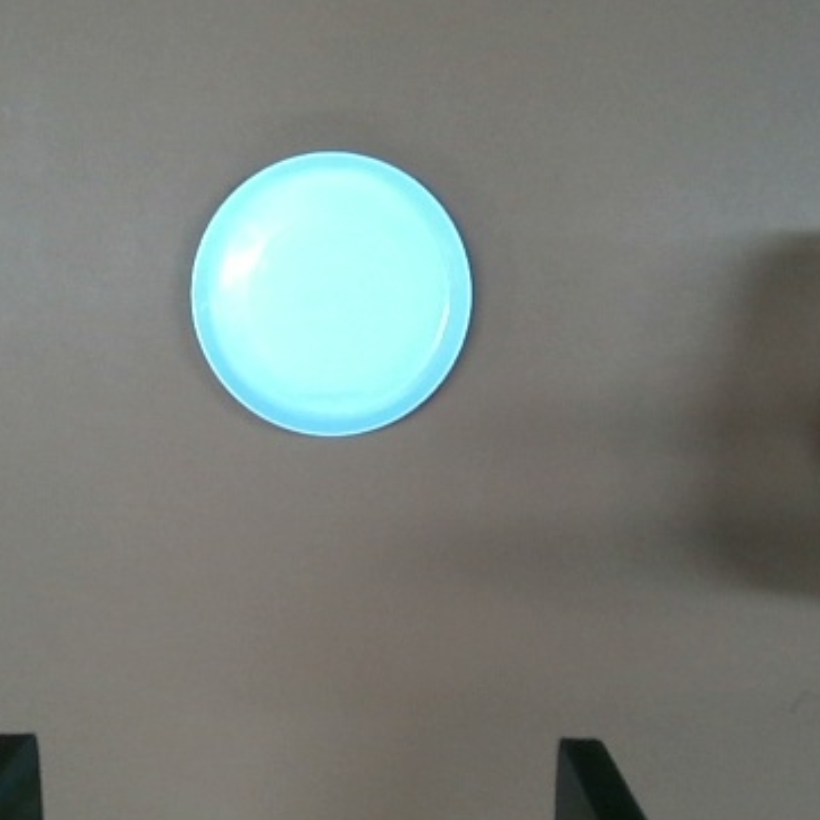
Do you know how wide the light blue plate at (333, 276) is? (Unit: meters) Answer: 0.186 meters.
